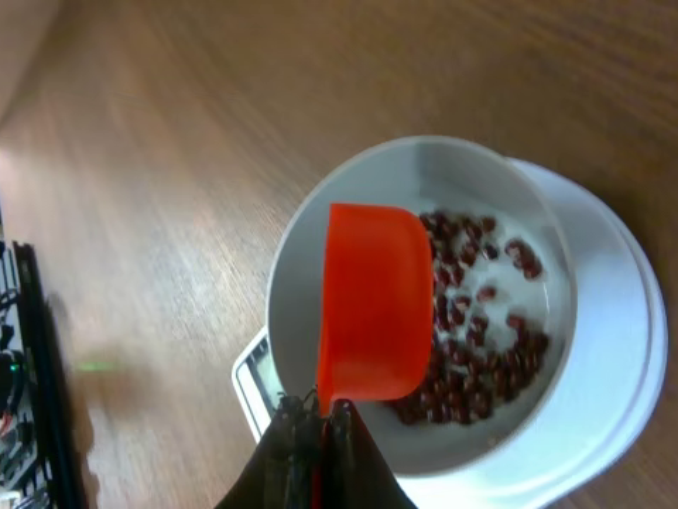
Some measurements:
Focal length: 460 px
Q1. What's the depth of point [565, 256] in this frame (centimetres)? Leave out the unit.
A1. 13.4

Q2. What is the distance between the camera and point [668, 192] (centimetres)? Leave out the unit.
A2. 19.7

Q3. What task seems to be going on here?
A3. Scooping beans from a bowl

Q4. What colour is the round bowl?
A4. The bowl is a pale grey or off-white.

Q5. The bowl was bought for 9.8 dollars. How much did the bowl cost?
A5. 9.8 dollars

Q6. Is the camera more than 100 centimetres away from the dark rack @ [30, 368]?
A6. No.

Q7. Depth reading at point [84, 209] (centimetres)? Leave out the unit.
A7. 51.4

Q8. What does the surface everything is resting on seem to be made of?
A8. It seems to be made of wood, or something with a wood-grain finish.

